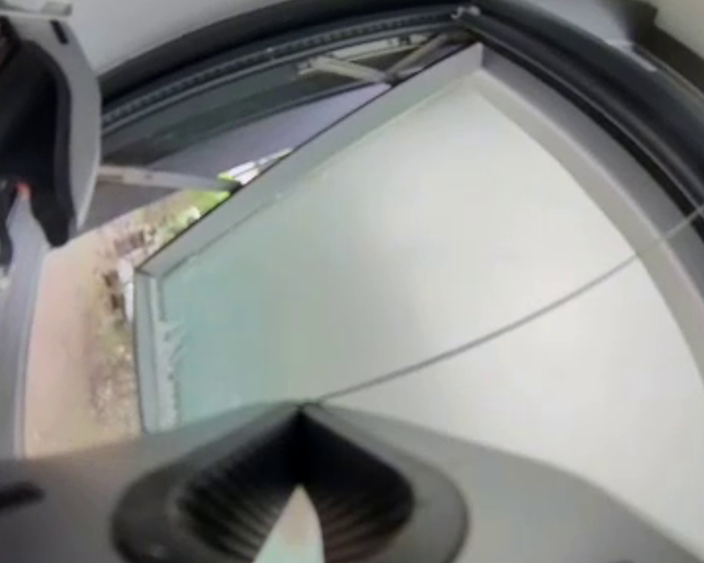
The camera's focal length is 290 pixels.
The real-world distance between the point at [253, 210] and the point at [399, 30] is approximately 37.7 cm.
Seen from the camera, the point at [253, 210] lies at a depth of 50.4 cm.
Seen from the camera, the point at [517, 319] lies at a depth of 31.5 cm.
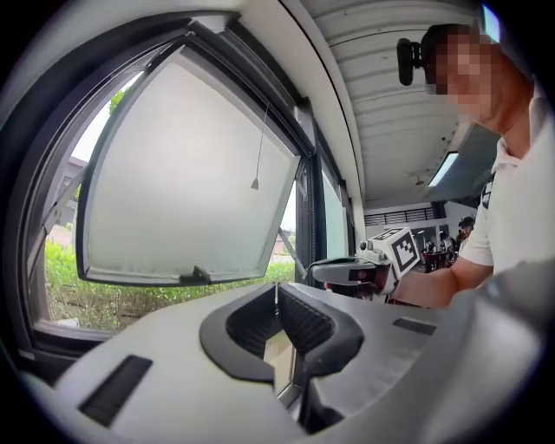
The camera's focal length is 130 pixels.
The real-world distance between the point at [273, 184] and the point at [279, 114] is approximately 34.7 cm.
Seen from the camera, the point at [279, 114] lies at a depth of 48.3 cm.
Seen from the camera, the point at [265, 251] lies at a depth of 74.8 cm.
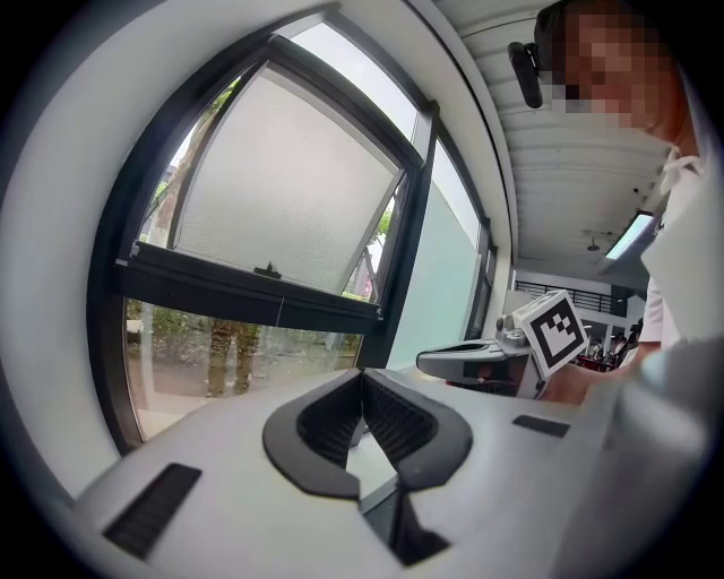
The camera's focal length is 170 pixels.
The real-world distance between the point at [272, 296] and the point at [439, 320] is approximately 137.3 cm.
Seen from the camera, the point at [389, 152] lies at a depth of 68.1 cm.
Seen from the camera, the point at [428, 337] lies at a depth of 131.1 cm.
